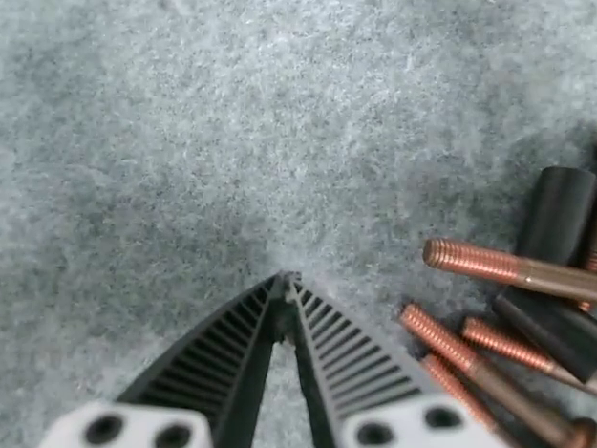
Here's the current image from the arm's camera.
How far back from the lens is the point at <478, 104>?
17 cm.
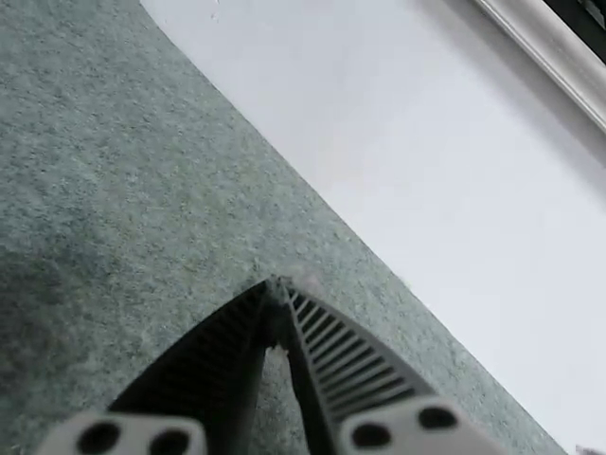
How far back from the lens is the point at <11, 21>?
32 cm.
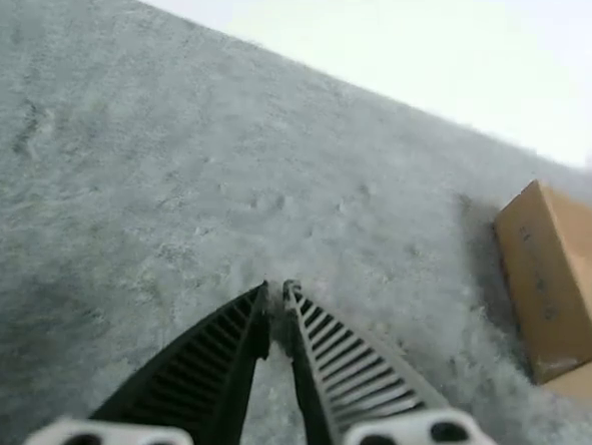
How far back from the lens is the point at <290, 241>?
27 cm.
